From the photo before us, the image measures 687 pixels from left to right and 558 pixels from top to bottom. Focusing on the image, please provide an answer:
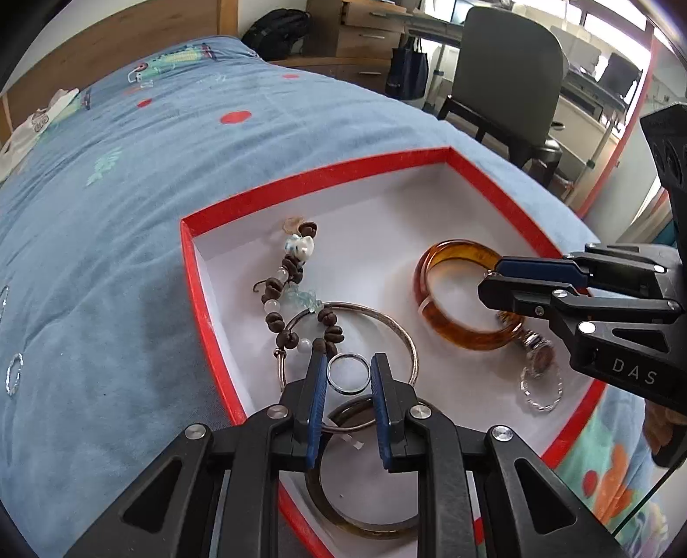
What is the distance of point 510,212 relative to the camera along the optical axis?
0.165 m

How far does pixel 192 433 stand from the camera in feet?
0.196

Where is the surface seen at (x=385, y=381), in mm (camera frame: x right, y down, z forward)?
(16, 38, 95)

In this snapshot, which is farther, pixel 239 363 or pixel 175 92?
pixel 175 92

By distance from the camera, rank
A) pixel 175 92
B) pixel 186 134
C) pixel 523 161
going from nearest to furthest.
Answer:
pixel 186 134
pixel 175 92
pixel 523 161

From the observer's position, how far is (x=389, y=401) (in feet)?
0.271

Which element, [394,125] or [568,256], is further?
[394,125]

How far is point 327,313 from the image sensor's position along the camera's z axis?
136 mm

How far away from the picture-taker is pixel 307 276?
15.4 cm

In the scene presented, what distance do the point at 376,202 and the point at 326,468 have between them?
0.175 m

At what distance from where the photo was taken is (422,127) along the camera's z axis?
0.307 metres

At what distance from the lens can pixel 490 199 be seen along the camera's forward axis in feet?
0.578

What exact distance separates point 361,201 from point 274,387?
0.458 ft

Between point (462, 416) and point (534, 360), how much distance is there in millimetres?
62

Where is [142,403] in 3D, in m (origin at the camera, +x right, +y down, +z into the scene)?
(-0.101, 0.060, 0.096)

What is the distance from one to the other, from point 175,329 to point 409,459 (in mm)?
127

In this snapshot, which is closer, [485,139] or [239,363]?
[239,363]

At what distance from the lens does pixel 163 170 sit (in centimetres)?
21.3

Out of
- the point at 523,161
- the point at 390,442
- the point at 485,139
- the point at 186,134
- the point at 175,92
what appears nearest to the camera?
the point at 390,442

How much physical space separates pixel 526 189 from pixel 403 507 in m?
0.330

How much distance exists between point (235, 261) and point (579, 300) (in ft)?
0.596

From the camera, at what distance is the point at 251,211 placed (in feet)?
0.497

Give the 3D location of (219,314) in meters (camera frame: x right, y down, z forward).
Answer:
(-0.067, 0.018, 0.133)
